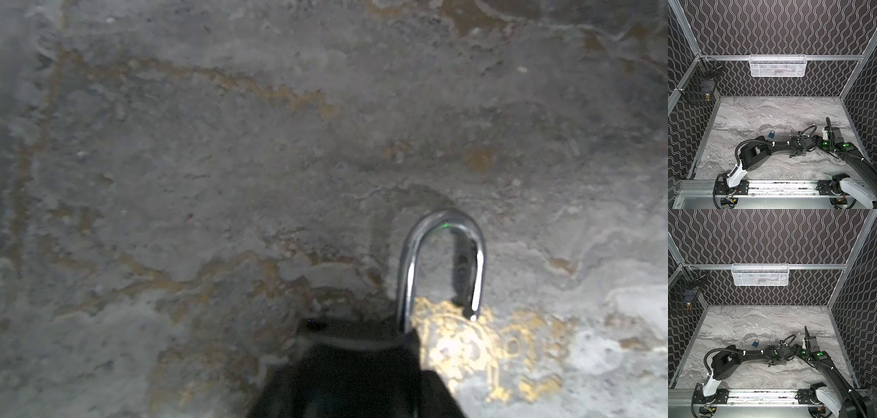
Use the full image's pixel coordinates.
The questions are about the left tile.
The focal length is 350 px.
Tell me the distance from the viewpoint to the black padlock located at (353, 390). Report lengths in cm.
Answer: Roughly 8.6 cm from the viewpoint.
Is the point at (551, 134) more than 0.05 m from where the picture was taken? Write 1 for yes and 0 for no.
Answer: 1
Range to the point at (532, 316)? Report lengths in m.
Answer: Its depth is about 0.100 m.
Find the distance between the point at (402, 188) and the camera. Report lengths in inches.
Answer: Roughly 3.9 in from the viewpoint.
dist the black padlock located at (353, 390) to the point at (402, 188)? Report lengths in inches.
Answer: Best guess: 2.0 in.
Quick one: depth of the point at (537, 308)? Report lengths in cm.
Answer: Approximately 10.0 cm.
